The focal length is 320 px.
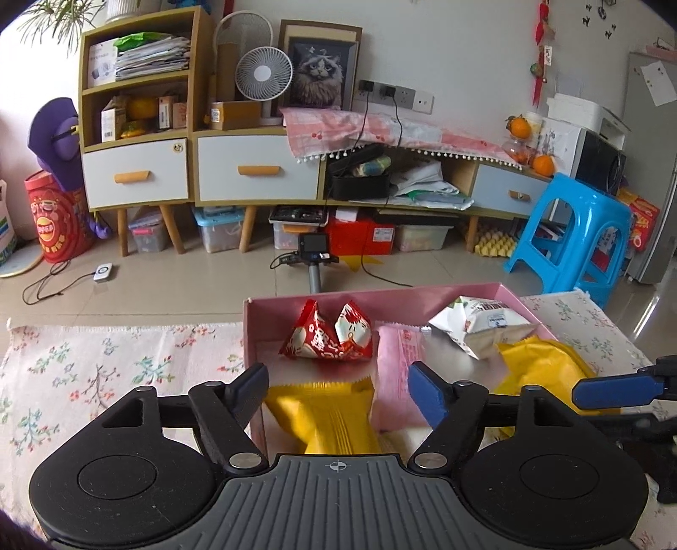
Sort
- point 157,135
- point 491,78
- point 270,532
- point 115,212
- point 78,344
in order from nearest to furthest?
point 270,532
point 78,344
point 157,135
point 115,212
point 491,78

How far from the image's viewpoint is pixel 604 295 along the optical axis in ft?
2.909

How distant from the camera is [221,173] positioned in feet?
2.719

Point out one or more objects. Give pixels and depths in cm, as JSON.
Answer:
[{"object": "yellow packet", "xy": [326, 415], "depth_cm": 15.7}, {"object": "pink packet", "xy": [398, 368], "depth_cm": 21.1}, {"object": "white packet", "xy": [478, 326], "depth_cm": 23.8}, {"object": "floral cloth", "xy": [106, 372], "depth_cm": 20.4}, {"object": "stand", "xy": [313, 258], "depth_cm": 84.0}, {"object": "blue stool", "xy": [571, 237], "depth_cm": 82.3}]

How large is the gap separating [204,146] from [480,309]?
83.6 cm

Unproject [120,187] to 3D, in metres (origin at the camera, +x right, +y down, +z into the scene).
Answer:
(-0.665, -0.319, 0.754)

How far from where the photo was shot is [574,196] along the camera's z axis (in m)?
0.809

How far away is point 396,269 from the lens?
1048 millimetres

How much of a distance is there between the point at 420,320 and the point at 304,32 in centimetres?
107.7

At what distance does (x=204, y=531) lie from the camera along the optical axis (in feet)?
0.119

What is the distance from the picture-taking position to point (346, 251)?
1.062 meters

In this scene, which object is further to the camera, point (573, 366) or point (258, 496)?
point (573, 366)

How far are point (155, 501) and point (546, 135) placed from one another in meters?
1.632

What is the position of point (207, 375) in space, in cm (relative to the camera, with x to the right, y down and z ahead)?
(-10.2, 6.4, 22.4)

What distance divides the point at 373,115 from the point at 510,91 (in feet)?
2.448

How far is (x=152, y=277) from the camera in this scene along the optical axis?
85.7cm

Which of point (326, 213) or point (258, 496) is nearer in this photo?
point (258, 496)

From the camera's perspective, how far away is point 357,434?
150 mm
